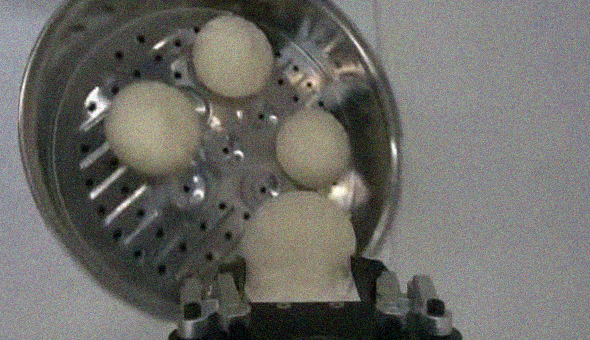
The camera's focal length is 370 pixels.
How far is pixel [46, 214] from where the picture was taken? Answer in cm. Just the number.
21.8

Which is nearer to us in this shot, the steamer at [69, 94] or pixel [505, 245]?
steamer at [69, 94]

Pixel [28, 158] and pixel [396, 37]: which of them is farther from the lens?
pixel [396, 37]

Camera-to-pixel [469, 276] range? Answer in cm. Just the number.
48.3

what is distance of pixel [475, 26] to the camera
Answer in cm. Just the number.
56.2

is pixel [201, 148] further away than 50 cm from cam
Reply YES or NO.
NO

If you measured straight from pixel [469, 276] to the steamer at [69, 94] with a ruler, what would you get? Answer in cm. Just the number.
49.5

